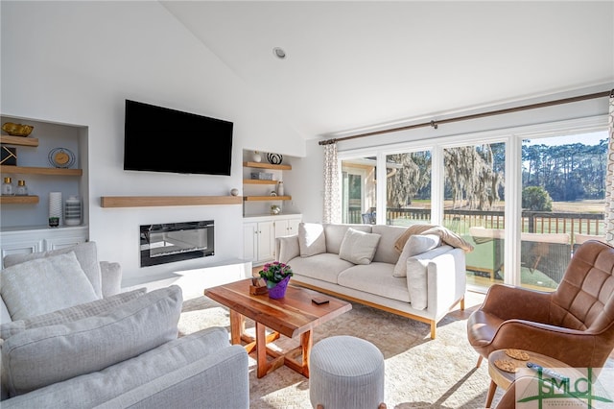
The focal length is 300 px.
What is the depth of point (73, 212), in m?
3.50
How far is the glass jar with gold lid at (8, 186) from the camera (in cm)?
319.3
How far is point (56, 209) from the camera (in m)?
3.38
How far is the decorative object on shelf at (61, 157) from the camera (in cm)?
356.2
